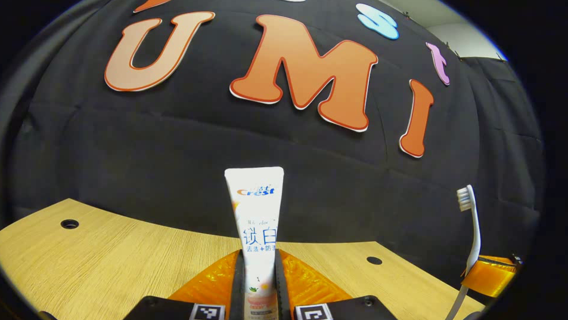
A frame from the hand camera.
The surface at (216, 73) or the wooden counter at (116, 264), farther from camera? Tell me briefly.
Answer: Farther: the surface at (216, 73)
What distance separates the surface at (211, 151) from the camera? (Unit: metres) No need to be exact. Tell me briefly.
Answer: Depth: 0.44 m.
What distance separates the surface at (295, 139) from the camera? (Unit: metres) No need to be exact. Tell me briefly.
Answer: Looks like 0.48 m.
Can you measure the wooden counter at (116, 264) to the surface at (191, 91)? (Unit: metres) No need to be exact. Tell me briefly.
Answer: 0.47 m or so.
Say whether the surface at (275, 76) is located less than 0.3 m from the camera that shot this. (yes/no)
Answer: No.
